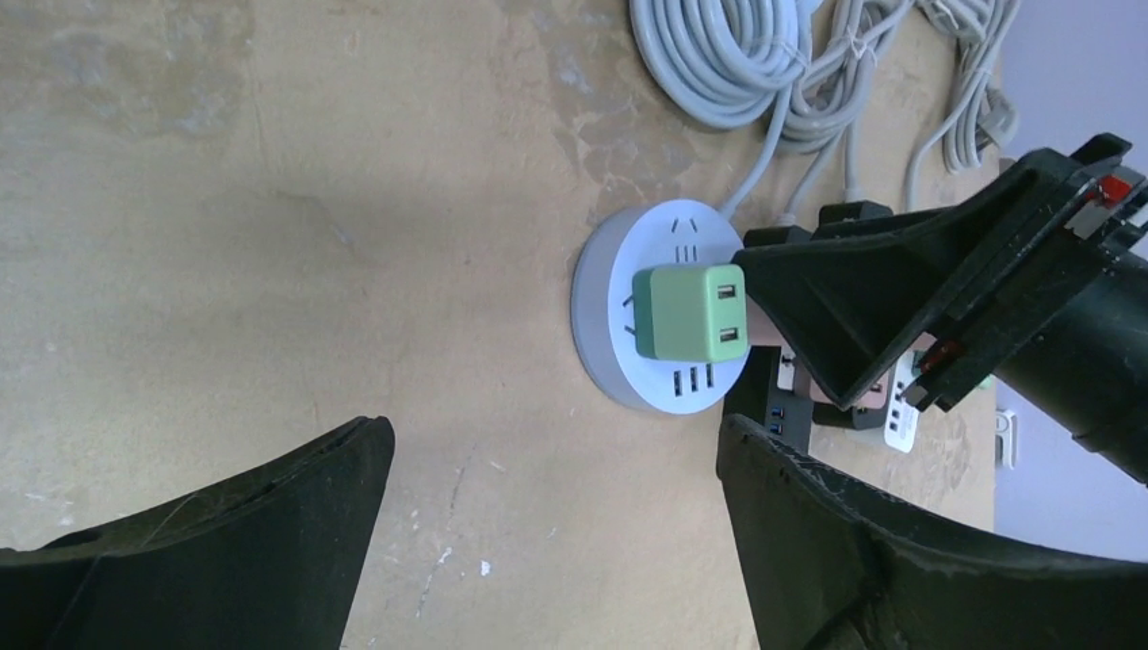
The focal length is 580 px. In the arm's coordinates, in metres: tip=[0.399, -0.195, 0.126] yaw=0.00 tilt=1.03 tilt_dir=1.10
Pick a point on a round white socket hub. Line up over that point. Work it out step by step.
Round white socket hub: at (676, 230)
Going straight down, the gripper lands at: (399, 399)
Gap right in the picture ≈ 0.125 m
Gap up in the picture ≈ 0.080 m
Picture right, in the arm's axes = (cos(yaw), sin(yaw)) = (cos(0.00), sin(0.00)) = (1.000, 0.000)
Picture up, in the arm's axes = (-sin(yaw), cos(yaw)) = (0.000, 1.000)
Move = gap right × picture right + gap up × picture up = 0.125 × (1.000, 0.000) + 0.080 × (0.000, 1.000) = (0.125, 0.080) m
Target = tip + move = (0.399, -0.195) + (0.125, 0.080) = (0.524, -0.115) m
Length of the move = √(0.125² + 0.080²) = 0.148 m
Lined up already (within 0.02 m)? 0.148 ≥ 0.02, so no
